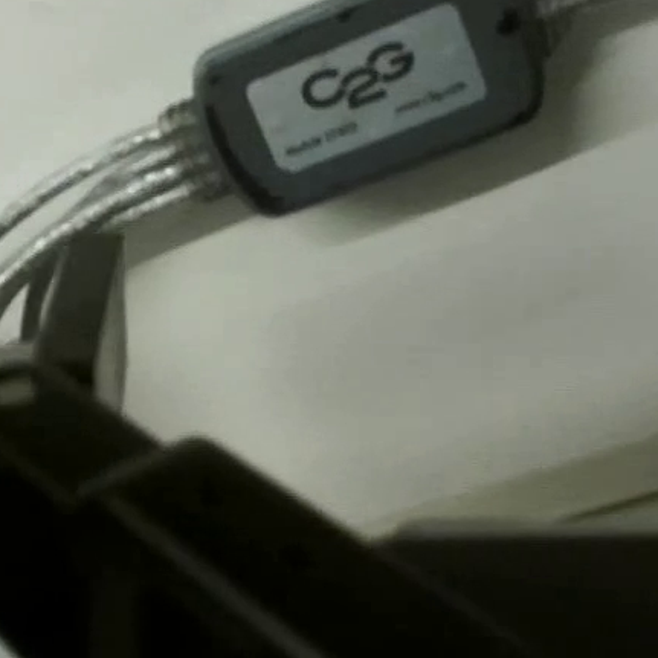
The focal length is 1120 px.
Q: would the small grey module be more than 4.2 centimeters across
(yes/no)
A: no
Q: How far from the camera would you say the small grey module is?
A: 18.6 centimeters
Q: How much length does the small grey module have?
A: 3.8 centimeters
